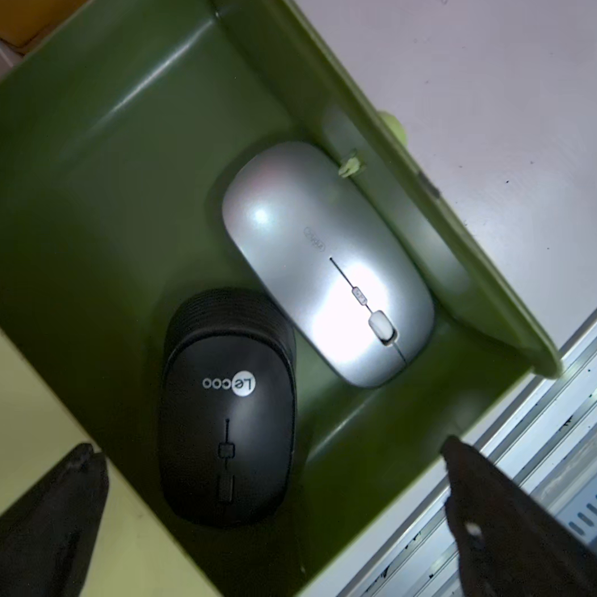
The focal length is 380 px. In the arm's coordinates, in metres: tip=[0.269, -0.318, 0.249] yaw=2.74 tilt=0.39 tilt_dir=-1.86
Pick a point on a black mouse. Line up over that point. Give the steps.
Black mouse: at (228, 375)
Where the gripper would land: (275, 371)
Offset right in the image: about -0.019 m
Offset up in the image: about -0.001 m
Image right, in the arm's axes = (cos(yaw), sin(yaw)) = (cos(2.74), sin(2.74)) = (-0.920, 0.391)
Image up, in the arm's axes = (-sin(yaw), cos(yaw)) = (-0.391, -0.920)
Move = offset right * image right + offset up * image up = -0.019 * (-0.920, 0.391) + (-0.001) * (-0.391, -0.920) = (0.018, -0.007) m
New position = tip + move = (0.269, -0.318) + (0.018, -0.007) = (0.287, -0.325) m
Distance to move = sqrt(0.018^2 + (-0.007)^2) = 0.019 m
Lined up before moving (within 0.02 m)? 0.019 < 0.02, so yes
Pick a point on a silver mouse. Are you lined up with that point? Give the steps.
Silver mouse: at (330, 262)
Where the gripper would land: (275, 371)
Offset right in the image: about 0.023 m
Offset up in the image: about 0.041 m
Image right, in the arm's axes = (cos(yaw), sin(yaw)) = (cos(2.74), sin(2.74)) = (-0.920, 0.391)
Image up, in the arm's axes = (-sin(yaw), cos(yaw)) = (-0.391, -0.920)
Move = offset right * image right + offset up * image up = 0.023 * (-0.920, 0.391) + 0.041 * (-0.391, -0.920) = (-0.037, -0.029) m
New position = tip + move = (0.269, -0.318) + (-0.037, -0.029) = (0.232, -0.347) m
Distance to move = sqrt((-0.037)^2 + (-0.029)^2) = 0.047 m
Lined up (within 0.02 m)? 0.047 >= 0.02, so no
